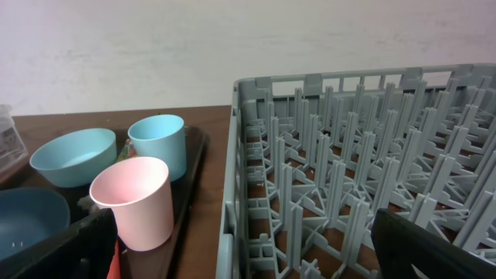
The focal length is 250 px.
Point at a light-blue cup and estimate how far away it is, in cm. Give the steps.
Location: (156, 142)
Edges: (136, 150), (185, 146)
Apparent size = √((185 − 136)² + (150 − 146)²) = 49 px
Actual size ≈ 6.6 cm
Distance from the camera = focal length × actual size ÷ apparent size = 250 × 6.6 ÷ 49 = 33.7 cm
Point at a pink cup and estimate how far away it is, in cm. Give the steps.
Location: (129, 189)
Edges: (115, 164), (169, 237)
Apparent size = √((169 − 115)² + (237 − 164)²) = 91 px
Actual size ≈ 10.1 cm
Distance from the camera = focal length × actual size ÷ apparent size = 250 × 10.1 ÷ 91 = 27.7 cm
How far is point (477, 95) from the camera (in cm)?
43.9
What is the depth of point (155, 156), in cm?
33.8
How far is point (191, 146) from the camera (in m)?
0.464
